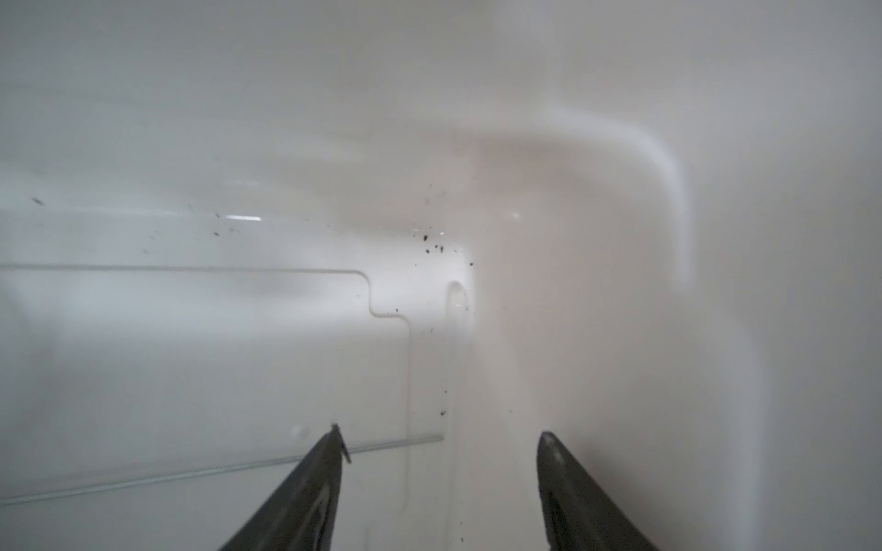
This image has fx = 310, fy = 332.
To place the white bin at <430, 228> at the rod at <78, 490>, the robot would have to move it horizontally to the left in the image.
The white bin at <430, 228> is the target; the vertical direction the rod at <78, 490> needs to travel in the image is up.
